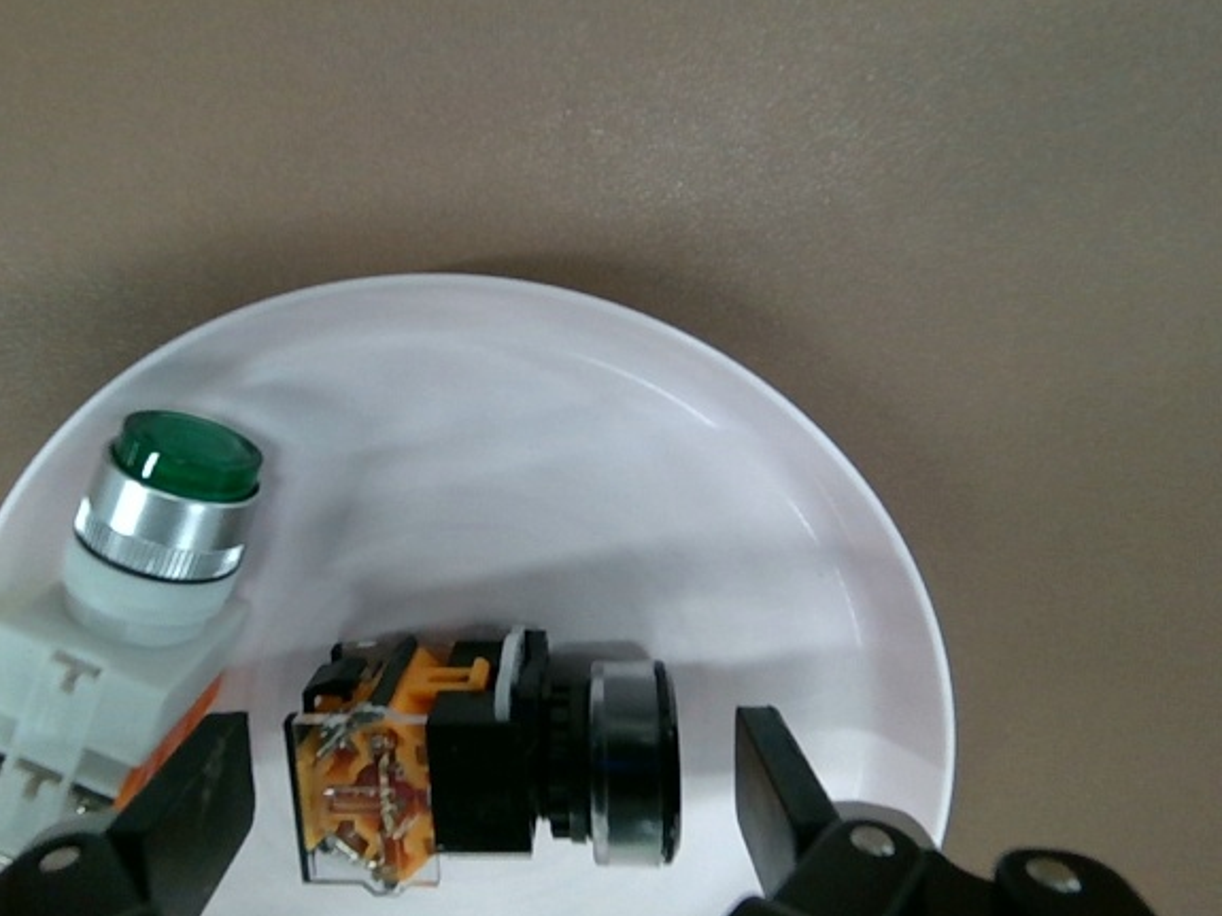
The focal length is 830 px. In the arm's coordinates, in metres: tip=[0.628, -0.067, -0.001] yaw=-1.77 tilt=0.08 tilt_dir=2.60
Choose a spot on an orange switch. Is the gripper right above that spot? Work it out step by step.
Orange switch: pixel (477, 759)
Where the gripper would land: (492, 723)
Error right in the picture ≈ -0.001 m
Error up in the picture ≈ 0.008 m (measured parallel to the ground, though from here the point appears below the landing spot)
Picture right, in the arm's axes = (cos(yaw), sin(yaw)) = (cos(-1.77), sin(-1.77)) = (-0.198, -0.980)
Picture up, in the arm's axes = (-sin(yaw), cos(yaw)) = (0.980, -0.198)
Move = error right × picture right + error up × picture up = -0.001 × (-0.198, -0.980) + 0.008 × (0.980, -0.198) = (0.008, -0.001) m
Goal = tip + move = (0.628, -0.067) + (0.008, -0.001) = (0.636, -0.068) m
Length of the move = √(0.008² + (-0.001)²) = 0.008 m
Lined up (within 0.02 m)? 0.008 < 0.02, so yes
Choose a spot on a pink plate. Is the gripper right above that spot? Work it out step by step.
Pink plate: pixel (713, 464)
Where the gripper would land: (492, 723)
Error right in the picture ≈ 0.041 m
Error up in the picture ≈ 0.052 m
Picture right, in the arm's axes = (cos(yaw), sin(yaw)) = (cos(-1.77), sin(-1.77)) = (-0.198, -0.980)
Picture up, in the arm's axes = (-sin(yaw), cos(yaw)) = (0.980, -0.198)
Move = error right × picture right + error up × picture up = 0.041 × (-0.198, -0.980) + 0.052 × (0.980, -0.198) = (0.043, -0.050) m
Goal = tip + move = (0.628, -0.067) + (0.043, -0.050) = (0.671, -0.117) m
Length of the move = √(0.043² + (-0.050)²) = 0.066 m
Lined up (within 0.02 m)? 0.066 ≥ 0.02, so no
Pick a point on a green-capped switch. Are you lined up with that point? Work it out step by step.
Green-capped switch: pixel (128, 579)
Where the gripper would land: (492, 723)
Error right in the picture ≈ -0.055 m
Error up in the picture ≈ 0.041 m
Picture right, in the arm's axes = (cos(yaw), sin(yaw)) = (cos(-1.77), sin(-1.77)) = (-0.198, -0.980)
Picture up, in the arm's axes = (-sin(yaw), cos(yaw)) = (0.980, -0.198)
Move = error right × picture right + error up × picture up = -0.055 × (-0.198, -0.980) + 0.041 × (0.980, -0.198) = (0.051, 0.046) m
Goal = tip + move = (0.628, -0.067) + (0.051, 0.046) = (0.679, -0.021) m
Length of the move = √(0.051² + 0.046²) = 0.069 m
Lined up (within 0.02 m)? 0.069 ≥ 0.02, so no
